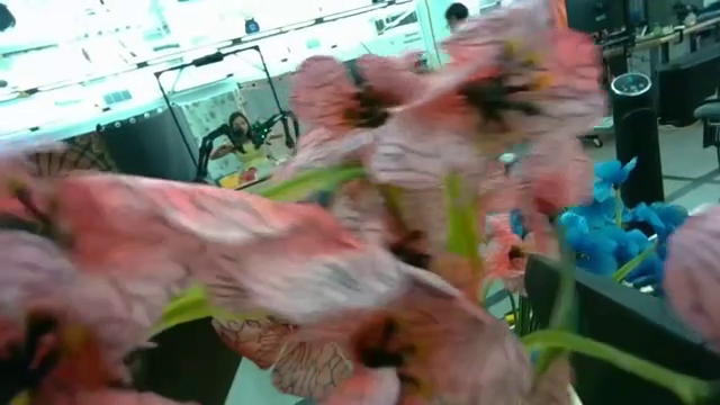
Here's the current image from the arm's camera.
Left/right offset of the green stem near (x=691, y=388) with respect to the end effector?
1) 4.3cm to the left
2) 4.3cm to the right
2)
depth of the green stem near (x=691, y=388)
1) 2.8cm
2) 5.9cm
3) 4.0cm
2)
